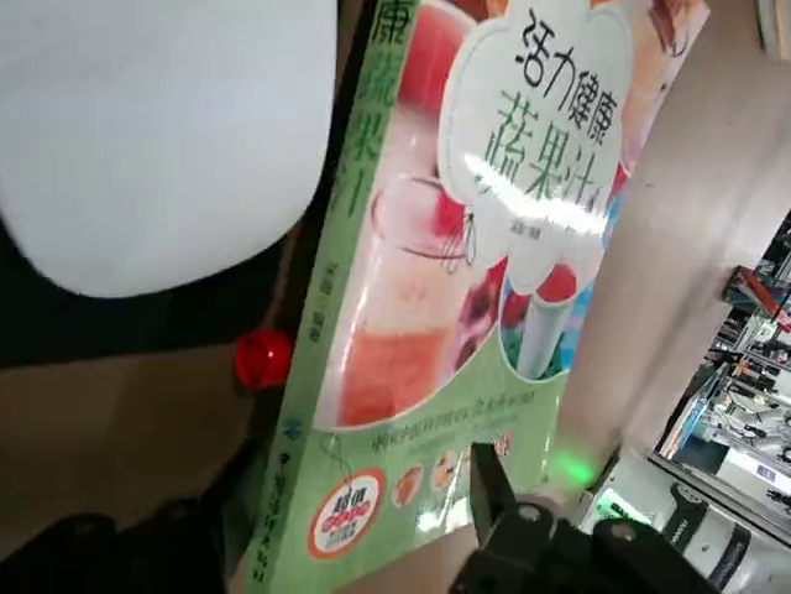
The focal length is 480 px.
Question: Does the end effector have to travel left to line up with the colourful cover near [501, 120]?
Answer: no

